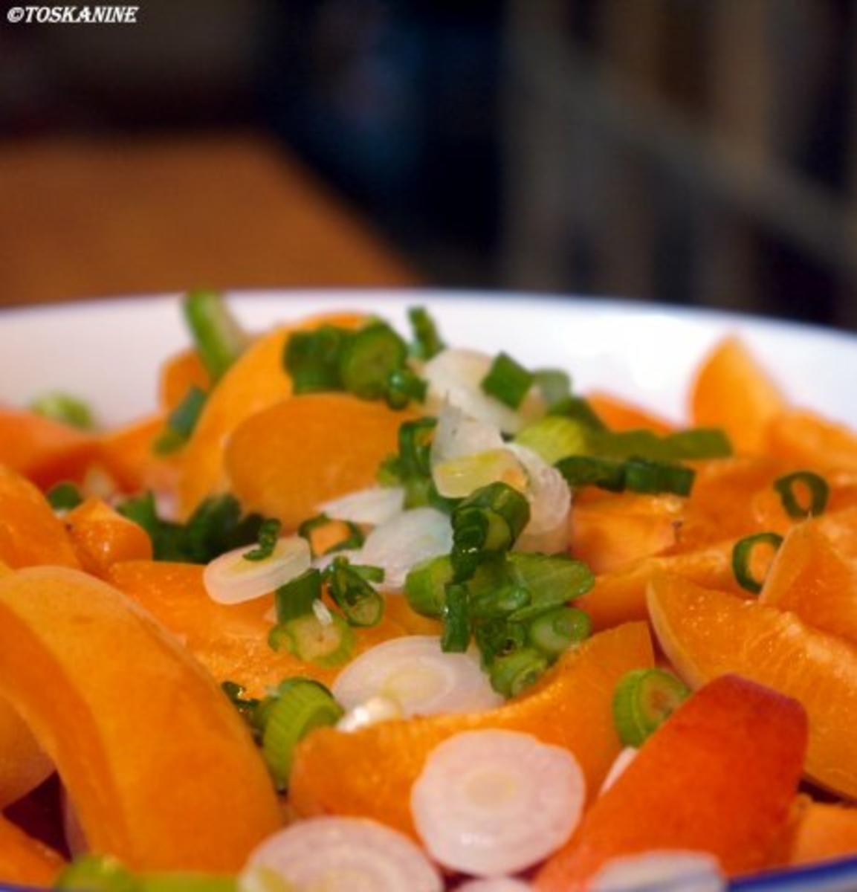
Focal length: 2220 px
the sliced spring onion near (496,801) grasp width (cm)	1.8
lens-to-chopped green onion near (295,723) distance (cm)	24.4
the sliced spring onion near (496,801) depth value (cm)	23.1
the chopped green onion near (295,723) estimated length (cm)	1.1
